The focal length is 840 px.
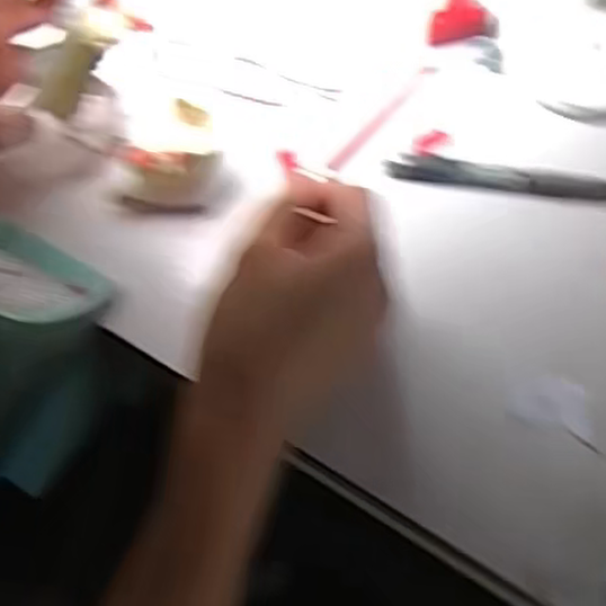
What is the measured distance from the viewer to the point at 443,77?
0.484 meters

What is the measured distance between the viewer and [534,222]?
446 mm

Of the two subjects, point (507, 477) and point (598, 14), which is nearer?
point (507, 477)

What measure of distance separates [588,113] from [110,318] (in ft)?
0.931

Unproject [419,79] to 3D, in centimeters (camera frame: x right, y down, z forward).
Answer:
(6.7, -12.9, 48.1)

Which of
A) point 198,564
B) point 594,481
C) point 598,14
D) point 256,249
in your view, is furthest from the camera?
point 598,14

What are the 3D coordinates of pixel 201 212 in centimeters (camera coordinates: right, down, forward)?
(-5.3, -4.8, 44.4)

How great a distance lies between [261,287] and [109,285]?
0.118 m

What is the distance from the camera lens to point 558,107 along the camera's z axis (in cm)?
46.6

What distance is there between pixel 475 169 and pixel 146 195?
6.90 inches

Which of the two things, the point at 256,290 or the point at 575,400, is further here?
the point at 575,400

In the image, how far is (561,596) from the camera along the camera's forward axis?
35.0cm

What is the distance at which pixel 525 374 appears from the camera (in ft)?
1.311

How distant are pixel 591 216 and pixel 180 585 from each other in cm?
28.1

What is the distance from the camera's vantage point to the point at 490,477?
380mm

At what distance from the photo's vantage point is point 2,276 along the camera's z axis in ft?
1.304

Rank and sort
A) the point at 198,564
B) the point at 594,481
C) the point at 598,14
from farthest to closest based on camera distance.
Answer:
the point at 598,14 > the point at 594,481 > the point at 198,564

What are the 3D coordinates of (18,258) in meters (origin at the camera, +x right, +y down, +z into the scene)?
(-0.139, -0.022, 0.421)

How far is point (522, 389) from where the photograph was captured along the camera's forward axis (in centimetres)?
39.5

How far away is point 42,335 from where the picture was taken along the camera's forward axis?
0.372 metres

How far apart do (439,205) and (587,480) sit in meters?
0.164

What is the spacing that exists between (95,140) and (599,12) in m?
0.301

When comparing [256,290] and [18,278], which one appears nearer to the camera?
[256,290]
